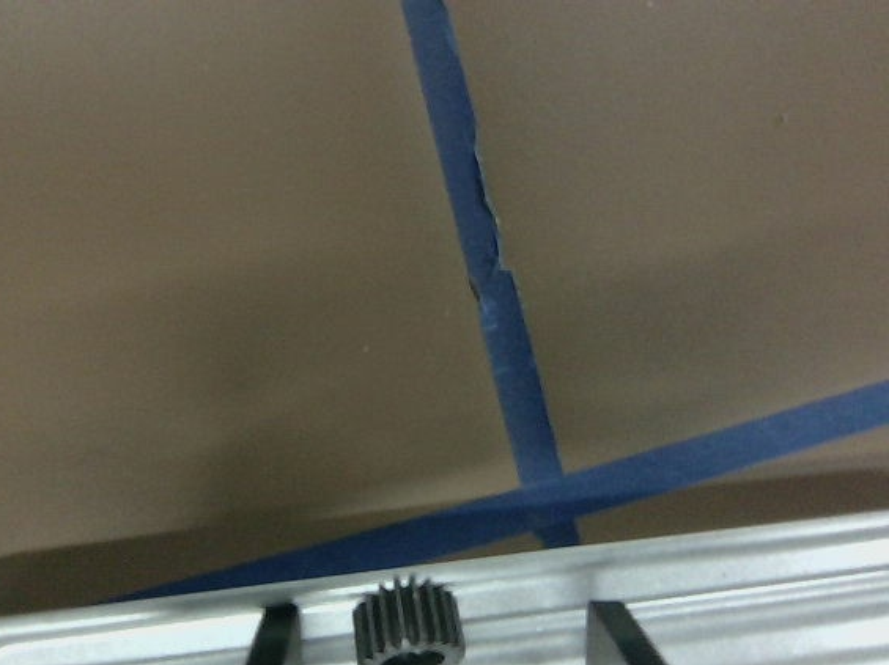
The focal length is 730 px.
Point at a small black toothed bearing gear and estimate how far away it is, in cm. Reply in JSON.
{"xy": [408, 629], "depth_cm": 13.8}
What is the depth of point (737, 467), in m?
0.167
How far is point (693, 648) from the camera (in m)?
0.160
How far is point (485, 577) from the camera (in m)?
0.148
